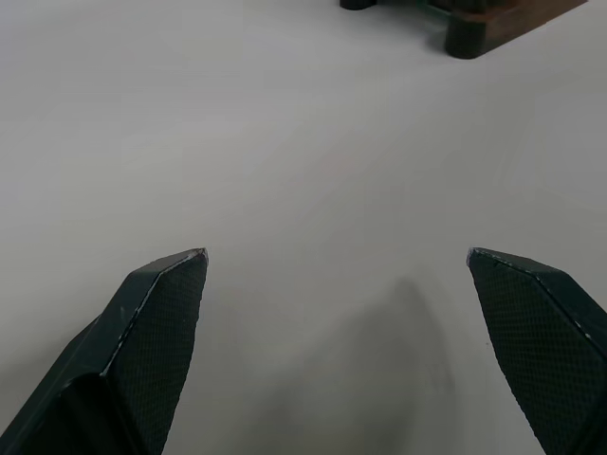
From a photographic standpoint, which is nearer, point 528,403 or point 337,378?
point 528,403

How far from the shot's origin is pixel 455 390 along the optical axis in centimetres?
10.0

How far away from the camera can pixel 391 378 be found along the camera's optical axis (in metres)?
0.105

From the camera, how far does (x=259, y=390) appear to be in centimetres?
10.2

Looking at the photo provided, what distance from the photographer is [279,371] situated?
10.6cm

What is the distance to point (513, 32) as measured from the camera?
22.2cm

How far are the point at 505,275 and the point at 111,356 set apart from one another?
3.17 inches

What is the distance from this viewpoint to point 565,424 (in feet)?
0.210

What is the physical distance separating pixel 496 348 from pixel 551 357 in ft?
0.062

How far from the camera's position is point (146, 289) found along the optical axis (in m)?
0.069

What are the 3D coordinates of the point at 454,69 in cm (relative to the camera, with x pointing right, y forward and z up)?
(8.5, 21.0, 9.0)

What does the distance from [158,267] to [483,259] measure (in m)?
0.077

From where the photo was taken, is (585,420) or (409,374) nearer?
(585,420)

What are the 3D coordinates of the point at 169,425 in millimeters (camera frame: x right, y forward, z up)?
(-26, 71, -38)

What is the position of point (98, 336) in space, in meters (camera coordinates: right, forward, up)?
(-0.033, 0.060, -0.018)

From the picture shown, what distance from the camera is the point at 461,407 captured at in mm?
97

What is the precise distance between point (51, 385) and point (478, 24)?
23.7 cm

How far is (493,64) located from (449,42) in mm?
28

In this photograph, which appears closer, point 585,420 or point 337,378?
point 585,420

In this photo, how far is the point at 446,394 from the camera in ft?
0.327

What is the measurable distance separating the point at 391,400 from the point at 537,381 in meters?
0.040
